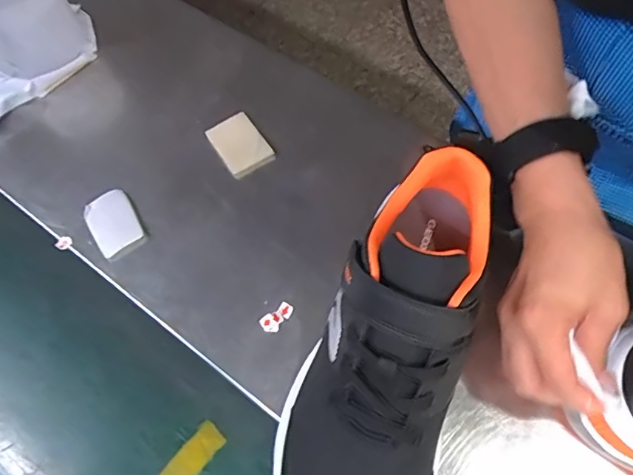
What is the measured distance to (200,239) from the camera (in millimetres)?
404

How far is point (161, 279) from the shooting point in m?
0.40

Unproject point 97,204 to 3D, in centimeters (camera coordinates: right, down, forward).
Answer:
(-18.2, -2.7, 42.4)

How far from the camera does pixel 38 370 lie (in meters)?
0.41

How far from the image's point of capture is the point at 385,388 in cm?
27.2

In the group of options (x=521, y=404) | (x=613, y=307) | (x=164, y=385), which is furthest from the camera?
(x=164, y=385)

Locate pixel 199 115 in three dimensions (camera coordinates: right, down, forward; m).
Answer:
(-0.109, -0.113, 0.463)

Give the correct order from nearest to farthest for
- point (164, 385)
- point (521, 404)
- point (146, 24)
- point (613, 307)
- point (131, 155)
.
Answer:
point (613, 307), point (521, 404), point (164, 385), point (131, 155), point (146, 24)

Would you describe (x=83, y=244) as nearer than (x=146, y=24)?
Yes

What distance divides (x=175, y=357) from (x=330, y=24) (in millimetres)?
1308

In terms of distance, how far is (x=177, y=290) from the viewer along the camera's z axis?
1.278 feet

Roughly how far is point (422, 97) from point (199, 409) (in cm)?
111.9

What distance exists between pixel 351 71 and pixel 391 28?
0.16 metres

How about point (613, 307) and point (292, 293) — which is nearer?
point (613, 307)

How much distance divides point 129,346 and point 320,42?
4.046ft

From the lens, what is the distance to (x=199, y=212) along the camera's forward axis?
421mm

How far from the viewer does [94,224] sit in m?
0.42

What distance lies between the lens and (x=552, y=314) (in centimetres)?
26.8

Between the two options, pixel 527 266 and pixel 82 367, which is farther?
pixel 82 367

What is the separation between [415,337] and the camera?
0.26 meters

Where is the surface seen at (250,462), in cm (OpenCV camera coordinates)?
(-4.6, 15.7, 35.7)

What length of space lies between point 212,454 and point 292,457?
0.10 meters

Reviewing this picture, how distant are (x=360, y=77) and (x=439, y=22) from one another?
0.32 meters
